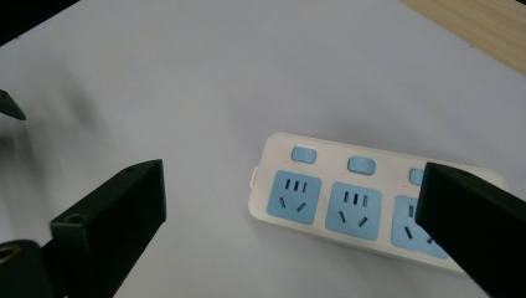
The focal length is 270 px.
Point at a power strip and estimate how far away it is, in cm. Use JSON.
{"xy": [336, 190], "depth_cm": 19.0}
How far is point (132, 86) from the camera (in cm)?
30.3
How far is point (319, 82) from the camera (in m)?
0.26
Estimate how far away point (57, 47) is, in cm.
35.4
